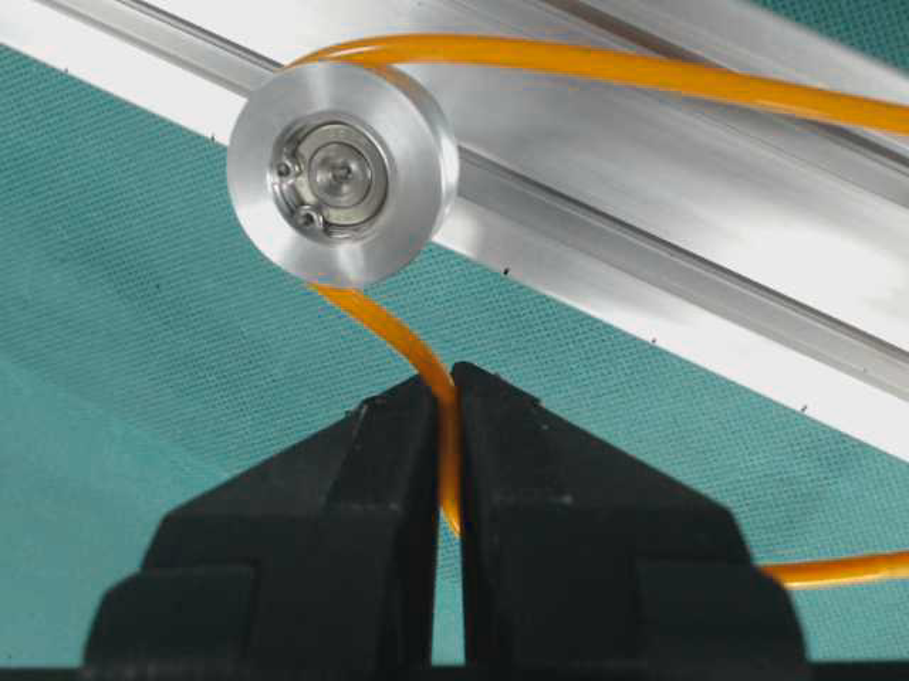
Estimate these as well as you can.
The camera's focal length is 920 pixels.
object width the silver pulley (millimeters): 33
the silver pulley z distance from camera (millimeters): 130
